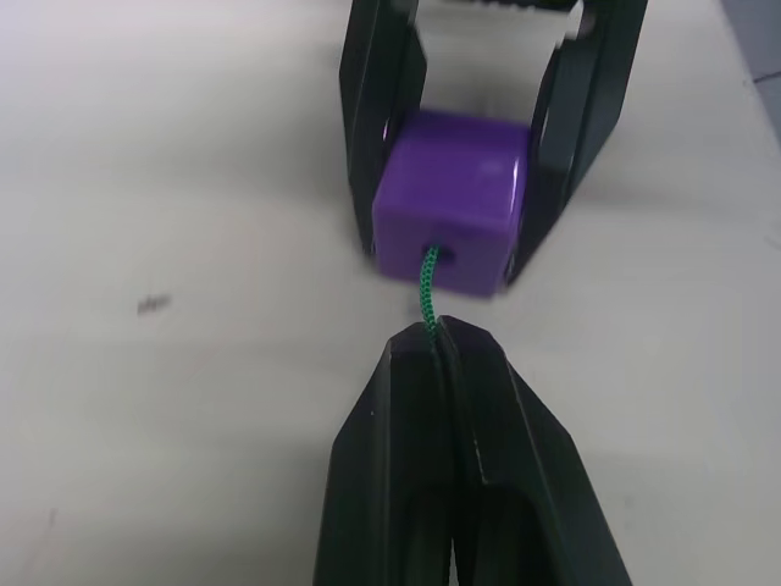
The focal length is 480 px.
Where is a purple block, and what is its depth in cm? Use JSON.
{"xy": [453, 203], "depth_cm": 9.7}
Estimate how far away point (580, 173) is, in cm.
9.9
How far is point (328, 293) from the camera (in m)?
0.12
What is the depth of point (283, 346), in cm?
11.0
